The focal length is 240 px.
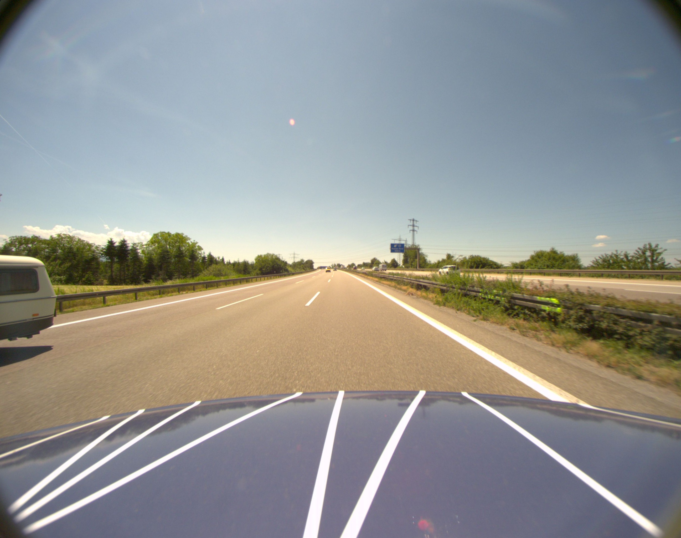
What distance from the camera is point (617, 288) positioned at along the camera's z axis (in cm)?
1405

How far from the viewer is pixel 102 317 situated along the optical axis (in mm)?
9757

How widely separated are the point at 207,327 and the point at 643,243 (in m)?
34.0

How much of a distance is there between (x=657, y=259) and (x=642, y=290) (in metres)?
13.2

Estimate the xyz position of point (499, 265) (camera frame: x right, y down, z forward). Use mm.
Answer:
(30760, -1242, 46757)

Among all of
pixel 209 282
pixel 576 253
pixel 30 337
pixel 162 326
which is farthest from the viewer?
pixel 576 253

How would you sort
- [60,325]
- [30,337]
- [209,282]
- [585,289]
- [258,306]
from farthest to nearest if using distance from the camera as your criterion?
1. [209,282]
2. [585,289]
3. [258,306]
4. [60,325]
5. [30,337]

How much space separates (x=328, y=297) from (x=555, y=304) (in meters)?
9.81

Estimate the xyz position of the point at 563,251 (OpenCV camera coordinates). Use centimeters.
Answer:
(2970, -269, 3203)

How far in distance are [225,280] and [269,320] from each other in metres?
20.6

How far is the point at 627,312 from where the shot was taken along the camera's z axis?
434cm

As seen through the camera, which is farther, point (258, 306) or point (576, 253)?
point (576, 253)

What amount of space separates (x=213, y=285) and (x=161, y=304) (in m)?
14.1

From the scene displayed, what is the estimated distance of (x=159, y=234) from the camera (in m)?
52.9

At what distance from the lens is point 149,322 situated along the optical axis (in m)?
8.48

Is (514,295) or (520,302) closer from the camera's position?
(520,302)

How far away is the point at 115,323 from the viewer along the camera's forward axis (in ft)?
27.8

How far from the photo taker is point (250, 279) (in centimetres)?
3824

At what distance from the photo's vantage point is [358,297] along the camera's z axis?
12987 millimetres

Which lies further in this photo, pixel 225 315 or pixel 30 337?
pixel 225 315

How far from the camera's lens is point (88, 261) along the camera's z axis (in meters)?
48.0

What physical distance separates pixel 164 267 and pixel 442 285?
163 ft

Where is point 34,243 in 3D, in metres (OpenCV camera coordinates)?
(-81.21, -7.37, 63.12)
